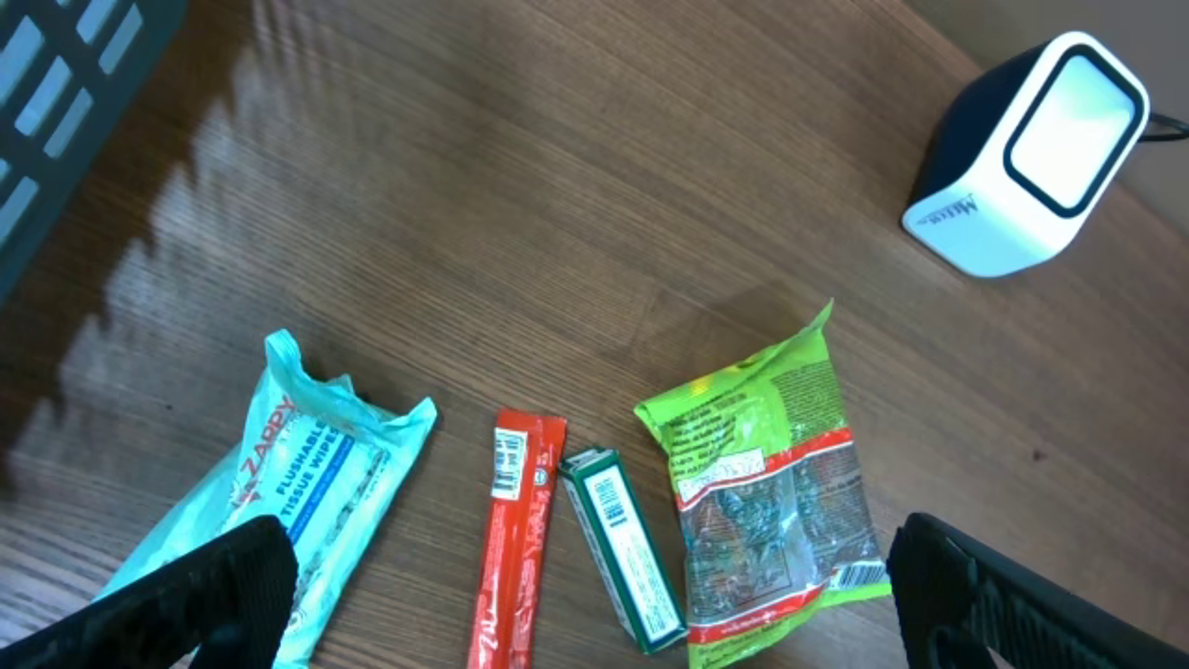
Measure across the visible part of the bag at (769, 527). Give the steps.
Real size: about 14.2 cm
Edges: (735, 364), (791, 629)
Apparent size = sqrt((791 - 735)^2 + (629 - 364)^2) = 271 px
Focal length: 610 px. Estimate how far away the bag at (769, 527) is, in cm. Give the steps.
Depth = focal length * real size / apparent size = 610 * 14.2 / 271 = 32.0 cm
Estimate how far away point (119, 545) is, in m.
0.24
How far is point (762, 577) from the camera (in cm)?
30.3
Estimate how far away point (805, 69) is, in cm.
38.8
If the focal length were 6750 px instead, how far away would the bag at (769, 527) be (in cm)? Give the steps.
Depth = focal length * real size / apparent size = 6750 * 14.2 / 271 = 353.7 cm
